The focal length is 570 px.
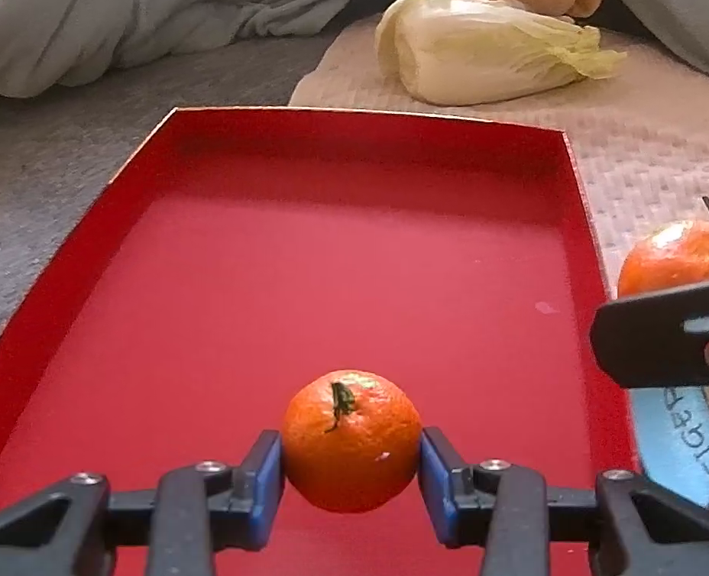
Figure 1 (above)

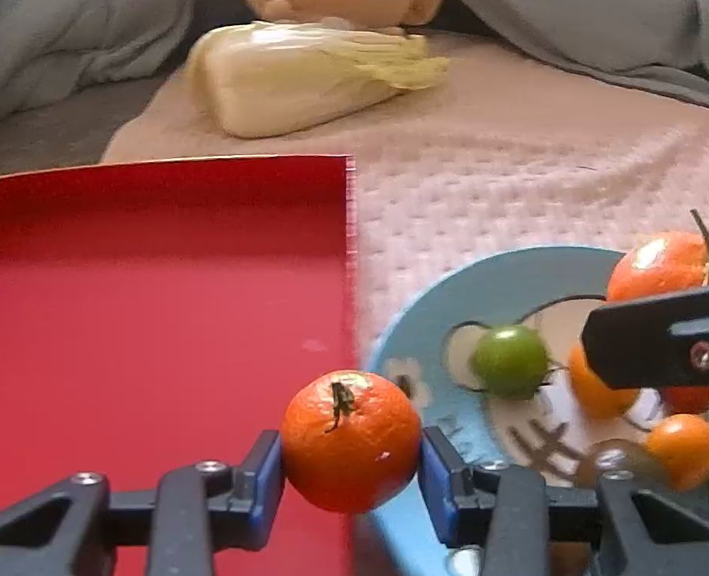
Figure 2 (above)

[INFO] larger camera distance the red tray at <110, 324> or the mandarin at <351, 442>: red tray
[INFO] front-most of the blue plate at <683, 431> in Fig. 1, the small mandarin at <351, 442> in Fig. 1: small mandarin
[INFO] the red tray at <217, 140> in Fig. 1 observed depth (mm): 339
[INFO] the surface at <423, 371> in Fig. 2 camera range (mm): 231
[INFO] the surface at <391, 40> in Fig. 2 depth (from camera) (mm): 417
